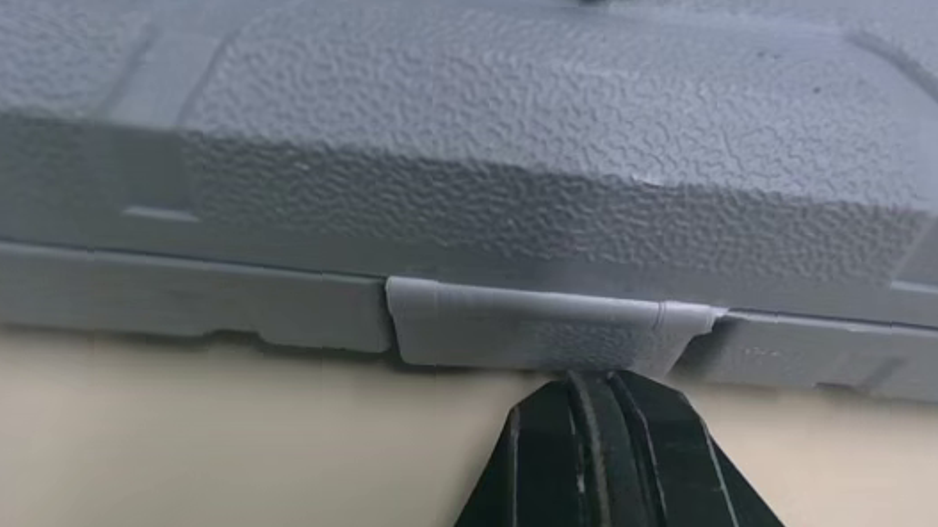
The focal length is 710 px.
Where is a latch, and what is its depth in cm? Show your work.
Position in the image: (545, 324)
Endpoints: (392, 319), (687, 345)
Span in pixels = √((687 − 392)² + (345 − 319)²) = 296 px
Actual span ≈ 3.6 cm
Distance = focal length × actual span ÷ span in pixels = 710 × 3.6 ÷ 296 = 8.6 cm
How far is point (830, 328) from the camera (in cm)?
8.5
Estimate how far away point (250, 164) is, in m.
0.067
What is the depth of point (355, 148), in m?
0.066
